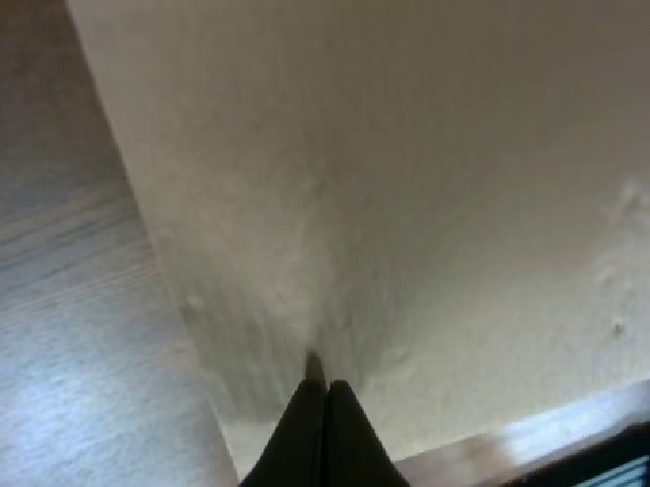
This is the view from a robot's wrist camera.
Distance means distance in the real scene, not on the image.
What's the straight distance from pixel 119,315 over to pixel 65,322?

1.0 inches

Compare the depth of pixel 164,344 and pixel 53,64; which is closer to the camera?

pixel 53,64

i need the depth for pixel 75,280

7.9 inches

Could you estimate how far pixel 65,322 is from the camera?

8.3 inches

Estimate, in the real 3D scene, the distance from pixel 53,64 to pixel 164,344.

5.3 inches

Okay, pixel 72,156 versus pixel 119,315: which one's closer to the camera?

pixel 72,156

